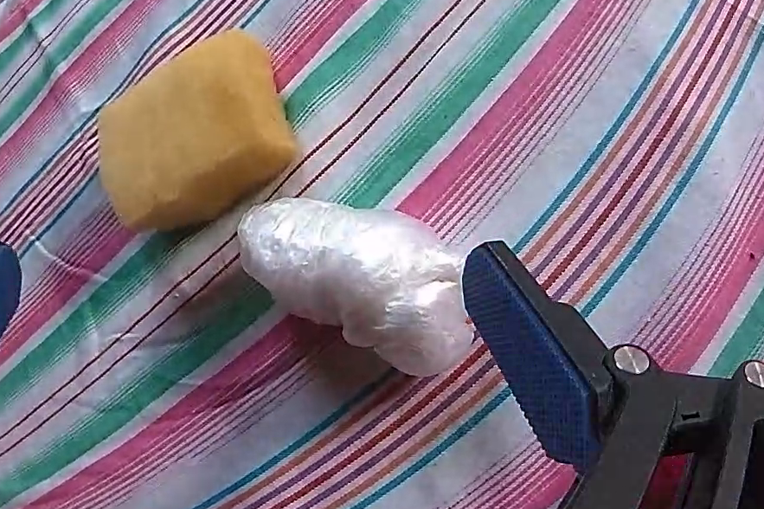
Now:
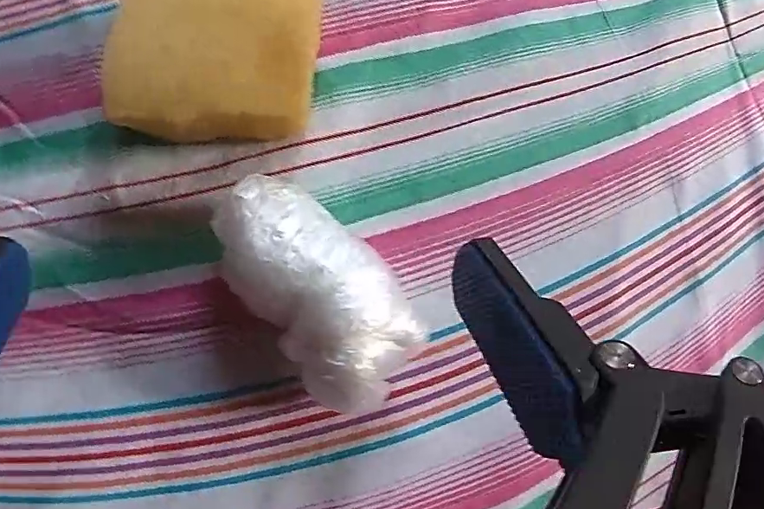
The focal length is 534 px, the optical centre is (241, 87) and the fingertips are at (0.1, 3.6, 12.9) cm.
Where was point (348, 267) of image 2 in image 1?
[350, 238]
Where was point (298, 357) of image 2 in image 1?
[360, 341]
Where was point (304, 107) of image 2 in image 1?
[282, 132]
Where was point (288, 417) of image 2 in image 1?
[411, 403]
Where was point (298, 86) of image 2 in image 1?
[253, 118]
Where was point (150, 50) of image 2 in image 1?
[129, 161]
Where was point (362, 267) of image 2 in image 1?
[366, 231]
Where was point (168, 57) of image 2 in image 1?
[142, 157]
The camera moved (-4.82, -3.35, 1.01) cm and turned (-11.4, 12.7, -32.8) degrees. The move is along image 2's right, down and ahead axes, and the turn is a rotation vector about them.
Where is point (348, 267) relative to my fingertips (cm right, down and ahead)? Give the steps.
In image 1: (350, 238)
Lens distortion: small
Corrected for the turn = (350, 238) rotated by (11.4, -12.7, 32.8) degrees = (169, 133)
Shift in x = 169 − 348 = -179 px
Pixels from centre = 169 − 241 = -72 px
Depth = (focal length × move right − pixels from centre × move ahead) / shift = (534 × (-4.82) − (-72) × 1.01) / (-179) = (-2573.88 − (-72.72)) / (-179) = -2501.16 / (-179) = 14.0 cm
Right of the camera ≈ 3.0 cm
Down from the camera ≈ 5.0 cm
From the fingertips = (right, down, depth) − fingertips = (3.0, 5.0, 14.0) − (0.1, 3.6, 12.9) = (2.9, 1.4, 1.1) cm
Between the fingers? maybe
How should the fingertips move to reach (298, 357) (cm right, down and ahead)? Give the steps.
In image 1: (360, 341)
Lens distortion: significant, but it mostly cancels in the depth
Corrected for the turn = (360, 341) rotated by (11.4, -12.7, 32.8) degrees = (125, 216)
Shift in x = 125 − 298 = -173 px
Pixels from centre = 125 − 241 = -116 px
Depth = (focal length × move right − pixels from centre × move ahead) / shift = (534 × (-4.82) − (-116) × 1.01) / (-173) = (-2573.88 − (-117.16)) / (-173) = -2456.72 / (-173) = 14.2 cm
Right of the camera ≈ 1.7 cm
Down from the camera ≈ 7.9 cm
From the fingertips = (right, down, depth) − fingertips = (1.7, 7.9, 14.2) − (0.1, 3.6, 12.9) = (1.6, 4.3, 1.3) cm
Between the fingers? no
